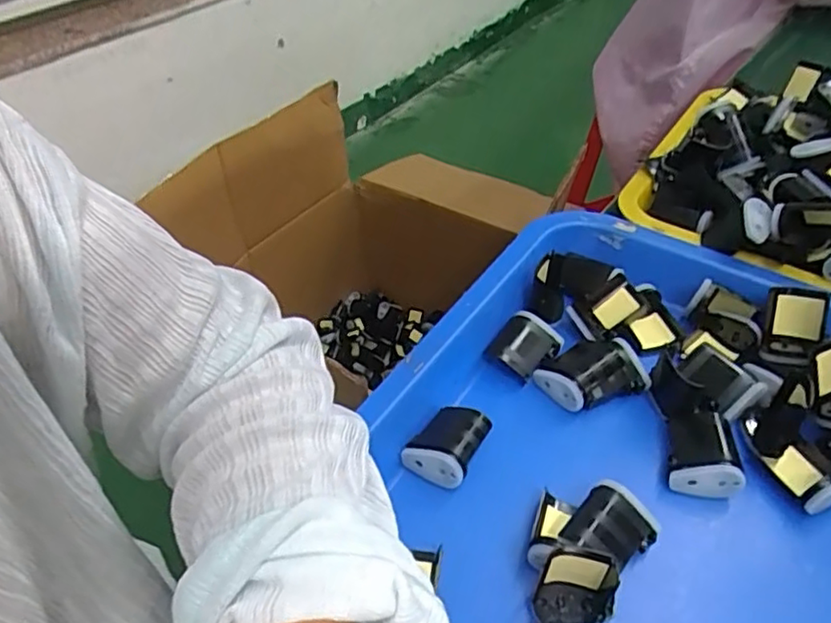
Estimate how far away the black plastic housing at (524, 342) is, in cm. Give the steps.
Edge pixels: (543, 320), (506, 370)
Real size: about 3.9 cm
Size in pixels = sqrt((543 - 506)^2 + (370 - 320)^2) = 62 px
Focal length: about 630 px
Distance from the camera = focal length * real size / size in pixels = 630 * 3.9 / 62 = 39.6 cm
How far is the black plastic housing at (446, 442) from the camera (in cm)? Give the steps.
Edge pixels: (464, 406), (424, 480)
Real size: about 4.5 cm
Size in pixels = sqrt((464 - 424)^2 + (480 - 406)^2) = 84 px
Distance from the camera = focal length * real size / size in pixels = 630 * 4.5 / 84 = 33.8 cm
